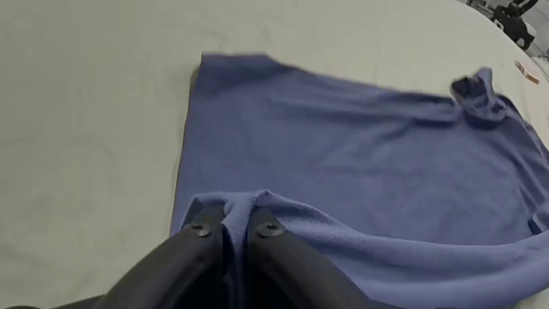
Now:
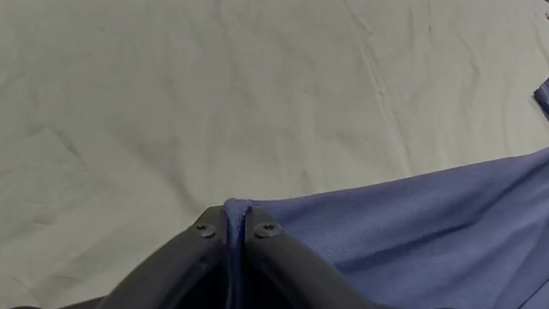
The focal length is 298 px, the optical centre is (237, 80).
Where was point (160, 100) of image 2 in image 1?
[174, 128]
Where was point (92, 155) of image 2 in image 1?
[123, 166]
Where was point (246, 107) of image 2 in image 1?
[239, 138]
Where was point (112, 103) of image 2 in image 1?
[137, 128]
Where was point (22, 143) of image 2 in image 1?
[64, 153]
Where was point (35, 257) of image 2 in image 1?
[79, 239]
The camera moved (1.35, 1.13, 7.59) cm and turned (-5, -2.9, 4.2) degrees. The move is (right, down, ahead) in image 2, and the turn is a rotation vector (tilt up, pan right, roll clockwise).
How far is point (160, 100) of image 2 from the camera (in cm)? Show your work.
Match in image 1: (174, 128)
Lens distortion: small
Without the rotation = (174, 128) rotated by (5, 2.9, -4.2) degrees = (193, 105)
Shift in x = 193 - 160 = 33 px
Pixels from centre = 193 - 237 = -44 px
Depth = (focal length × move right - pixels from centre × move ahead) / shift = (298 × 1.35 - (-44) × 7.59) / 33 = (402.3 - (-333.96)) / 33 = 736.26 / 33 = 22.3 cm
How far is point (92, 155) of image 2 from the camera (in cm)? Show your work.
Match in image 1: (123, 166)
Lens distortion: too large to triangulate
Estimated depth ≈ 18.1 cm
